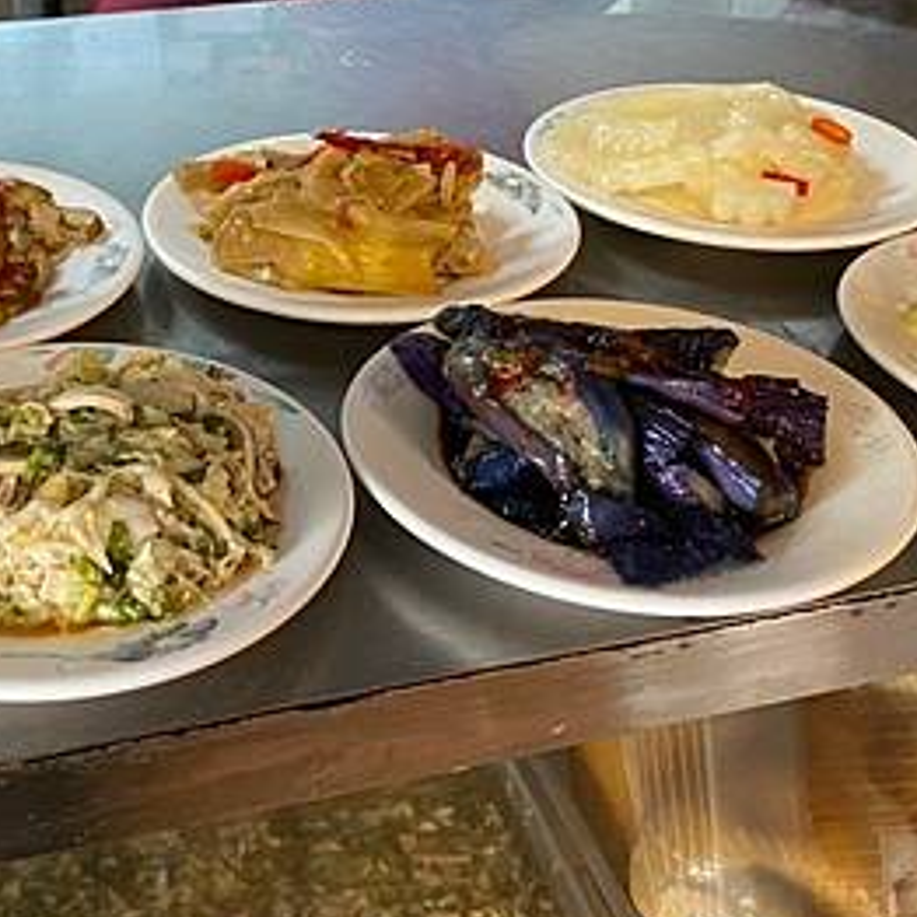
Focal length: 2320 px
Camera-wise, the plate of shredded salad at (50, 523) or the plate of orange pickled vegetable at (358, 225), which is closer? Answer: The plate of shredded salad
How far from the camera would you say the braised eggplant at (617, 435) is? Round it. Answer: 0.69 meters
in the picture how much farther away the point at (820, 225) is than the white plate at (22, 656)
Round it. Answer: 0.23 meters
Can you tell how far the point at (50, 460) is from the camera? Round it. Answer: 0.69 meters
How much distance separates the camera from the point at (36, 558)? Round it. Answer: 0.66 meters
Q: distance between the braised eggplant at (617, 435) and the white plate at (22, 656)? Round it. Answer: 0.19 meters
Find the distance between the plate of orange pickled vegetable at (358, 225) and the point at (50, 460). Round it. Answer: 0.17 meters
